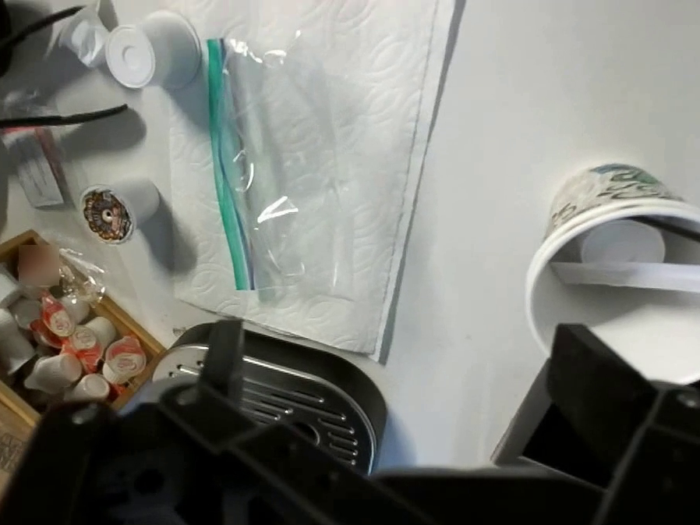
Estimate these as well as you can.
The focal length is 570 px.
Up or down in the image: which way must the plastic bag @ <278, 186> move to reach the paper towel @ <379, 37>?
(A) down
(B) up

B

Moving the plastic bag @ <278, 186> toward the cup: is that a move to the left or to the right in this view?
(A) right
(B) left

B

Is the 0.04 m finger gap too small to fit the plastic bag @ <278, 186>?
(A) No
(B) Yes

B

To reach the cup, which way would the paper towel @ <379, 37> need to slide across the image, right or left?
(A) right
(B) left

B

